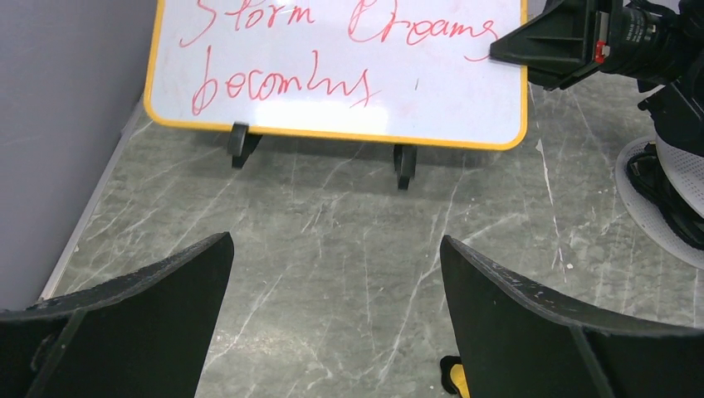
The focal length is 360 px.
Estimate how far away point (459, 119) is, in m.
0.323
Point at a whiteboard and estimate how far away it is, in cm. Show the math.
Pixel: (348, 70)
Opposite edges: (148, 75), (525, 75)
Span in pixels = 525 - 148 = 377 px
True span ≈ 34.7 cm
Distance from the camera = focal length × true span / span in pixels = 360 × 34.7 / 377 = 33.1 cm
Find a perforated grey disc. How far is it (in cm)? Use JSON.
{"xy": [643, 211], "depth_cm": 44.0}
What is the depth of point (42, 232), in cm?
34.4
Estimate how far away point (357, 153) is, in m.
0.434
